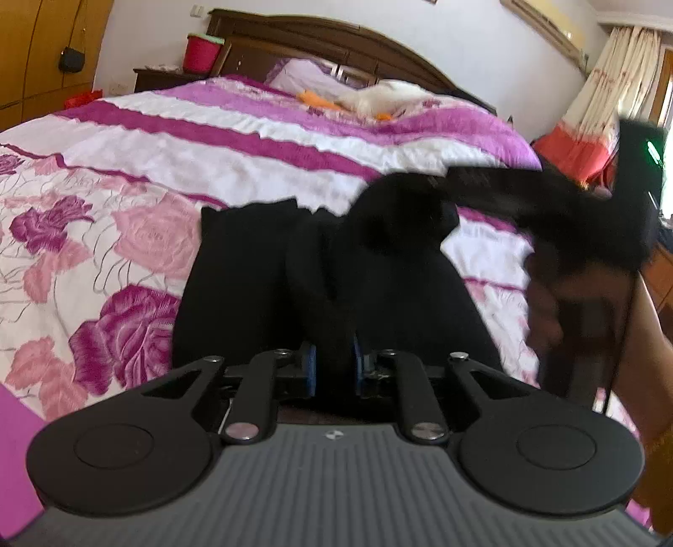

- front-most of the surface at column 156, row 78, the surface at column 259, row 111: the surface at column 259, row 111
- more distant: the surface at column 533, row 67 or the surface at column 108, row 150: the surface at column 533, row 67
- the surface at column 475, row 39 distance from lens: 1.7 m
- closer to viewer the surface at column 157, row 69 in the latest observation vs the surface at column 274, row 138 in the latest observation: the surface at column 274, row 138 in the latest observation
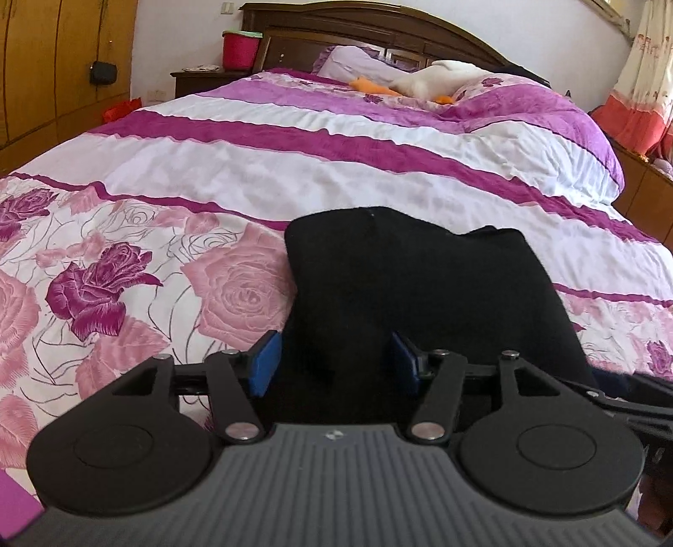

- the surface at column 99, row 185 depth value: 0.3 m
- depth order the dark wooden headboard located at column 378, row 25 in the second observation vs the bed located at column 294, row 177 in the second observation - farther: the dark wooden headboard
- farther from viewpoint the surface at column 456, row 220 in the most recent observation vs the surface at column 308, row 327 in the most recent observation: the surface at column 456, row 220 in the most recent observation
